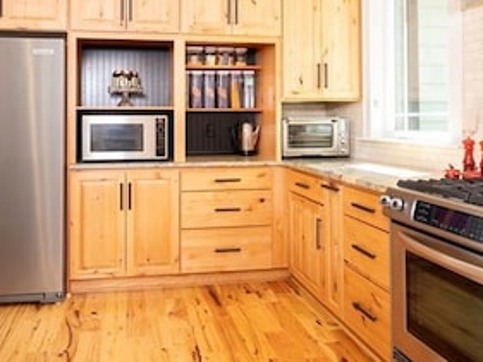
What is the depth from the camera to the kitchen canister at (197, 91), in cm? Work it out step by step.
Edges: (196, 70), (196, 108)
True size across the line of sight ≈ 29.6 cm
Apparent size = 108 - 70 = 38 px
Focal length ≈ 470 px
Depth = focal length · true size / apparent size = 470 · 29.6 / 38 = 366.1 cm
